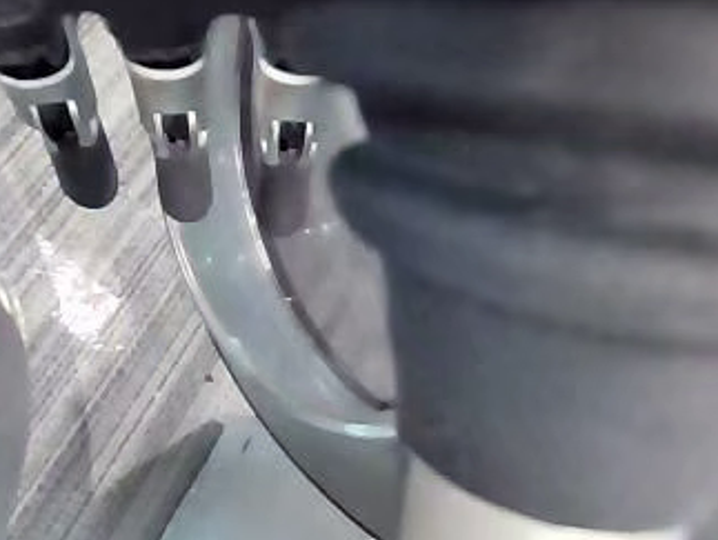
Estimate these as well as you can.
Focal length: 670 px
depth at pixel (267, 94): 17.9 cm
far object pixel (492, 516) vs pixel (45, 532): pixel (45, 532)
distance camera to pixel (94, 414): 58.9 cm
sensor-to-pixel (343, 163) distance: 6.6 cm
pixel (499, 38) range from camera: 5.2 cm
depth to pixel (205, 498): 52.7 cm
